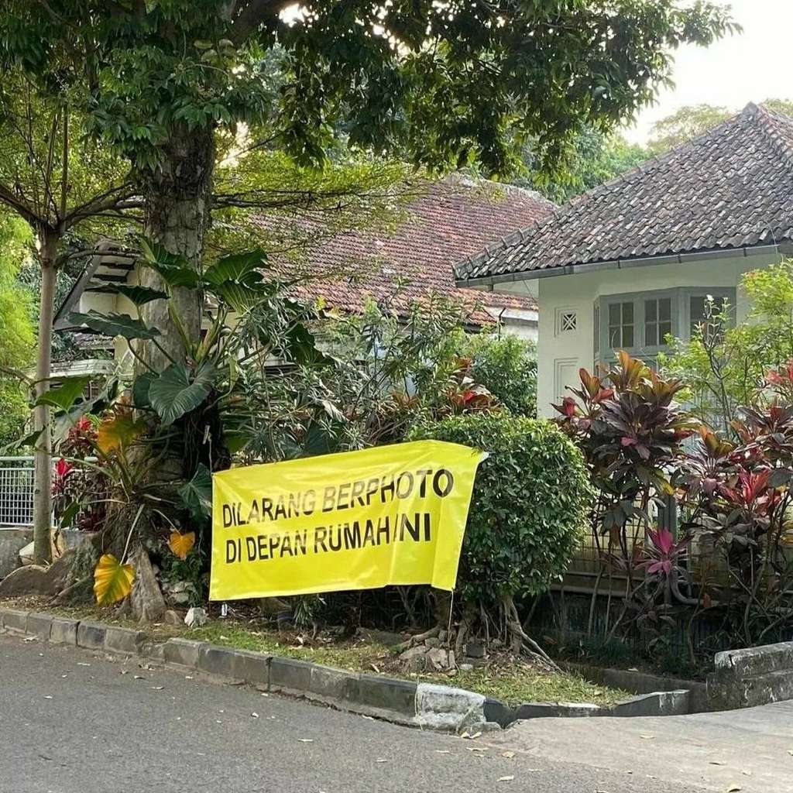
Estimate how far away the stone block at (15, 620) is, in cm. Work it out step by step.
Opposite edges: (0, 620), (27, 620)
Physical size ≈ 26.3 cm
Size in pixels = 27 - 0 = 27 px
Focal length ≈ 1030 px
Depth = focal length · physical size / size in pixels = 1030 · 26.3 / 27 = 1003.3 cm
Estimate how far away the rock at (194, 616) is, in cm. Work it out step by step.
Opposite edges: (184, 617), (208, 617)
Physical size ≈ 20.5 cm
Size in pixels = 208 - 184 = 24 px
Depth = focal length · physical size / size in pixels = 1030 · 20.5 / 24 = 879.8 cm
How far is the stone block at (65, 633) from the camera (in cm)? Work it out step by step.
Opposite edges: (50, 631), (77, 631)
Physical size ≈ 24.4 cm
Size in pixels = 77 - 50 = 27 px
Depth = focal length · physical size / size in pixels = 1030 · 24.4 / 27 = 930.8 cm
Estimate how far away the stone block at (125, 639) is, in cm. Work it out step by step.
Opposite edges: (104, 636), (145, 642)
Physical size ≈ 34.8 cm
Size in pixels = √((145 - 104)² + (642 - 636)²) = 41 px
Depth = focal length · physical size / size in pixels = 1030 · 34.8 / 41 = 874.2 cm
